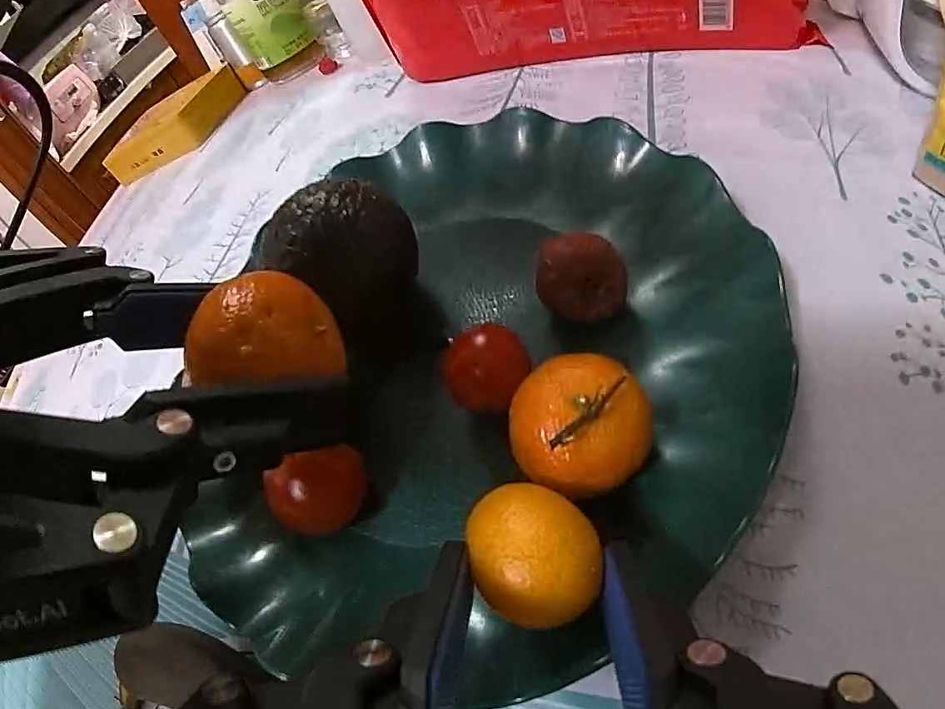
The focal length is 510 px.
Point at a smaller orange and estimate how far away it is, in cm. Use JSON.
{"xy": [534, 555], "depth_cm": 10.7}
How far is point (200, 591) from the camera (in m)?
0.14
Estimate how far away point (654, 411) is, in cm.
15.1
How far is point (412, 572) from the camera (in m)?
0.15
